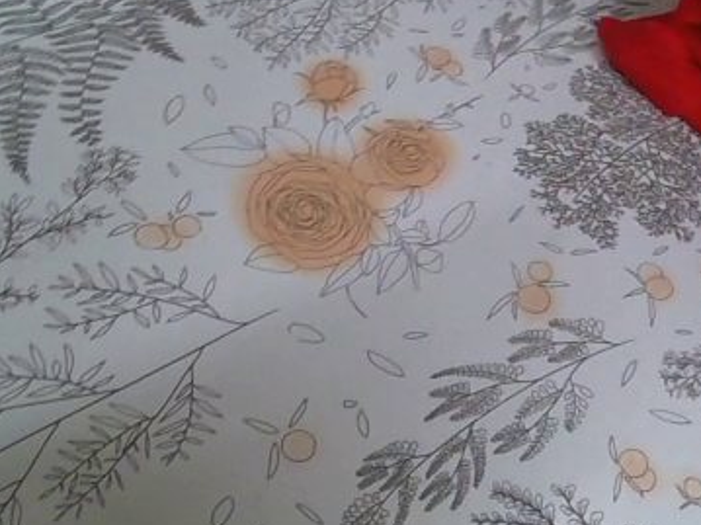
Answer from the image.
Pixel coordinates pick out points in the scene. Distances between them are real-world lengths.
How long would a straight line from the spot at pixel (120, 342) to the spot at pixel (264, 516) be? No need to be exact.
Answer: 62 millimetres.
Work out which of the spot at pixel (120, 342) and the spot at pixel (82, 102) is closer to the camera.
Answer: The spot at pixel (120, 342).
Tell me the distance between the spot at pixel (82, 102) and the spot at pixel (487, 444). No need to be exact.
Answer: 167 millimetres.
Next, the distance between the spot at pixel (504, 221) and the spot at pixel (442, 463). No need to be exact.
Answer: 89 millimetres.
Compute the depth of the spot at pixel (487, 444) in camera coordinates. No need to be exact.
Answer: 214 millimetres.
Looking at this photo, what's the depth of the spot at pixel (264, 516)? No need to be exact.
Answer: 197 millimetres.
